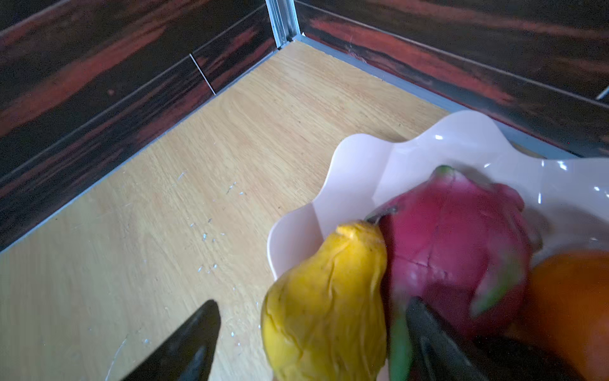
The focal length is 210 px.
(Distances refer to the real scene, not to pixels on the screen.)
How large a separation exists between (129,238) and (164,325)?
11.8cm

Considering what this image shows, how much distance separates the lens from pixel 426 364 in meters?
0.085

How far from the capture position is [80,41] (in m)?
0.284

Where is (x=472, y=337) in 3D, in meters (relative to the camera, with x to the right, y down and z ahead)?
(0.076, 0.063, 0.098)

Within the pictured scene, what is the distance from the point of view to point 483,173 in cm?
16.8

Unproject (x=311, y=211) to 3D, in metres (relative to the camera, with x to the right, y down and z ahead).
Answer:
(0.005, 0.017, 0.168)

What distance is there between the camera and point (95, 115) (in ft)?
1.100

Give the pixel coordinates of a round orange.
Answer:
(570, 303)

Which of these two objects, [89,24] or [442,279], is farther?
[89,24]

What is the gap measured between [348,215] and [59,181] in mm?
478

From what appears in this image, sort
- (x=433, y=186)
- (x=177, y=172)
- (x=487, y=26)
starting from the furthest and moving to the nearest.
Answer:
(x=177, y=172)
(x=487, y=26)
(x=433, y=186)

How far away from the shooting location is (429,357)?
8.4 centimetres

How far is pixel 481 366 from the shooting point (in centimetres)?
6.1

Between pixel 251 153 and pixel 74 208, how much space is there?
26.7cm

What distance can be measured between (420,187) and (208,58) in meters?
0.427

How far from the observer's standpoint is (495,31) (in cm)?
21.2

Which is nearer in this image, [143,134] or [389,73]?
[389,73]

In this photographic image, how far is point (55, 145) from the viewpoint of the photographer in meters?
0.325
